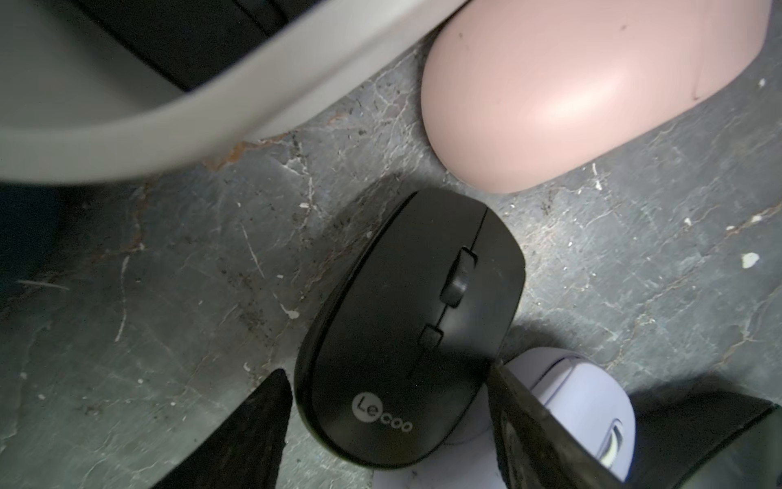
Prompt: Shifting my gaze from the pink mouse @ (x=552, y=78) to the black mouse @ (x=400, y=347) in this shot, do my eyes move left or right?
Response: Left.

Prompt: Suppose the frame were flipped horizontally; would the pink mouse @ (x=552, y=78) then be rightward of the black mouse @ (x=400, y=347)?
Response: No.

Prompt: If the photo is trimmed a little at a time from the bottom, which of the pink mouse @ (x=552, y=78) or the black mouse @ (x=400, y=347) gets cut off first?
Response: The black mouse.

Prompt: A graduated filter darkens the photo progressively toward its bottom edge. Which of the black mouse @ (x=400, y=347) or the pink mouse @ (x=552, y=78) gets darkened more?
Response: The black mouse.

